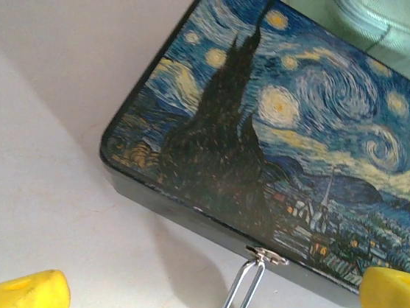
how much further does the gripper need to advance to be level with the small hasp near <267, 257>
Roughly 72 mm

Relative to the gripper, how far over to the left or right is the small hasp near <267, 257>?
Right: 35 mm

